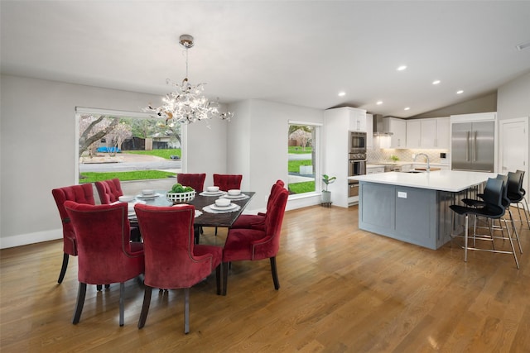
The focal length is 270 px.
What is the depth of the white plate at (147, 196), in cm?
306.9
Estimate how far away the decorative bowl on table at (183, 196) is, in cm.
289.8
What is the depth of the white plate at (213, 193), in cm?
354.5
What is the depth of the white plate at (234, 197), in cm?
330.7
